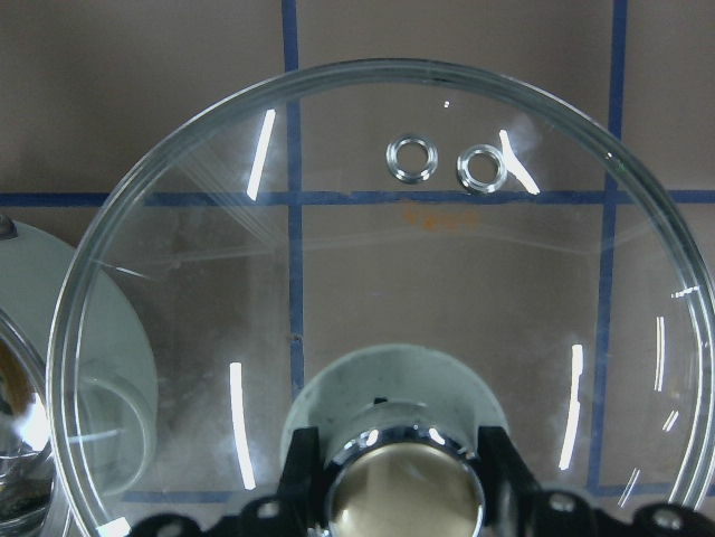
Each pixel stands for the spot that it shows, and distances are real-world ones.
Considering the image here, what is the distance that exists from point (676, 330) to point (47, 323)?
430 millimetres

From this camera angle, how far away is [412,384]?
0.484 feet

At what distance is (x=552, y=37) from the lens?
1.210 ft

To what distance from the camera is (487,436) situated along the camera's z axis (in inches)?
5.77

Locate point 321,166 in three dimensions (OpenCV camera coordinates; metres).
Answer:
(-0.028, -0.075, 0.380)

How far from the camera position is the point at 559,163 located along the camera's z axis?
377 millimetres

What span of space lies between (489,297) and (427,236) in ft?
0.22

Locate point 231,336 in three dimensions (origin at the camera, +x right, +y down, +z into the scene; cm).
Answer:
(-9.7, 5.1, 39.5)

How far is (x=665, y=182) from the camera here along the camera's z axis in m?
0.39

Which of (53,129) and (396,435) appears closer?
(396,435)

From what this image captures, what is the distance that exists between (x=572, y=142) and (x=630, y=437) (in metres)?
0.33

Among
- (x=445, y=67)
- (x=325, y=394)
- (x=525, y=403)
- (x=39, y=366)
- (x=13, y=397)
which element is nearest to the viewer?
(x=325, y=394)

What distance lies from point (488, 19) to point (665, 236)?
24.6cm

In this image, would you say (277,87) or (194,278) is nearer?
(277,87)

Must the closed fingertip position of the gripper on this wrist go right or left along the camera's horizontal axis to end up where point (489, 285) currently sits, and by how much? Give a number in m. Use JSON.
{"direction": "right", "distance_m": 0.087}

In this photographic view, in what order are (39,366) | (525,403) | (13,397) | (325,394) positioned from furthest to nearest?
(525,403), (13,397), (39,366), (325,394)

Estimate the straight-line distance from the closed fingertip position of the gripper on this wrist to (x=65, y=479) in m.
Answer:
0.12

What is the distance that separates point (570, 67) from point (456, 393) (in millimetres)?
312

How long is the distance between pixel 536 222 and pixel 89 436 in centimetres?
32.0

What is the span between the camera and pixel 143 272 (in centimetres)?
37.5

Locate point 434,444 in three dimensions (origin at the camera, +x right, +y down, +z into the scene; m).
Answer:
(0.018, 0.042, 0.125)

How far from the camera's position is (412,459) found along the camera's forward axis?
124 mm

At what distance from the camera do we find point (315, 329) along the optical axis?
15.69 inches

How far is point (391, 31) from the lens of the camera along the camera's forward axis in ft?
1.21

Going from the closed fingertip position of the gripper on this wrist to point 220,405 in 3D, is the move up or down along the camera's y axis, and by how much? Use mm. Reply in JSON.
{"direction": "down", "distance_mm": 49}

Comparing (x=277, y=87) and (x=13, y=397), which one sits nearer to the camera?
(x=277, y=87)

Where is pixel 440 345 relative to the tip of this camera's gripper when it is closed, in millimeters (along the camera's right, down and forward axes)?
(51, 1, 241)
